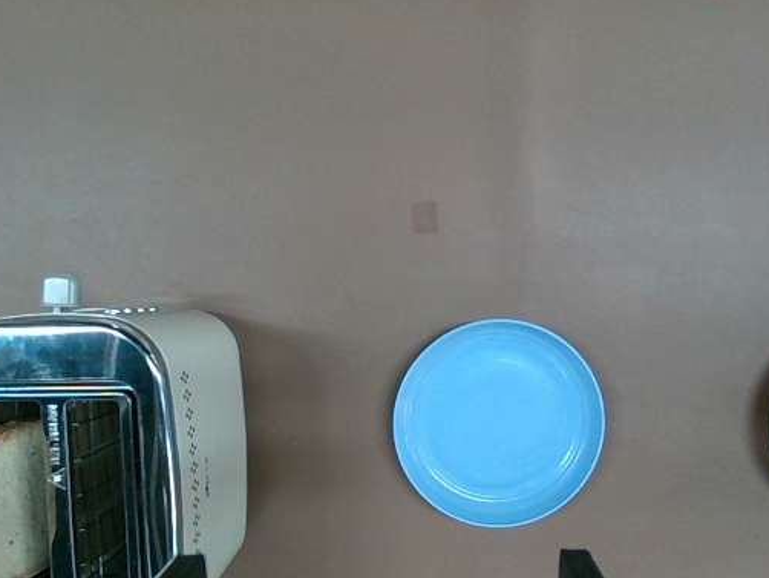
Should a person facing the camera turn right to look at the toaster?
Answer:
yes
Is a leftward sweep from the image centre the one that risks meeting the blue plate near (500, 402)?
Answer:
no
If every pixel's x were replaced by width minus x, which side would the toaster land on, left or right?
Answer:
right
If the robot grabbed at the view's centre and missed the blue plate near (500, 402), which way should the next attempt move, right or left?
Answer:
right
